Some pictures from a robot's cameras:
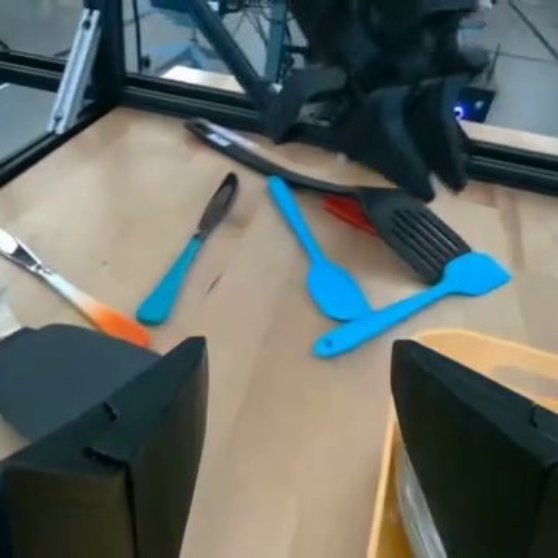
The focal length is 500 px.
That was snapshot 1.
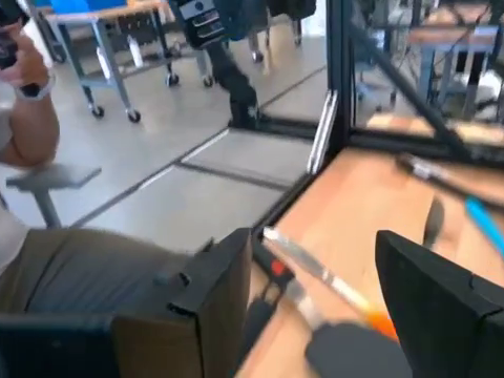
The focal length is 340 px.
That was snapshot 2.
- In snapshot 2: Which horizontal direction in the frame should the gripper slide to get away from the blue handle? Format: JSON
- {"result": "left"}
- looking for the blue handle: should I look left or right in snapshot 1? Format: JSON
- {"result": "left"}
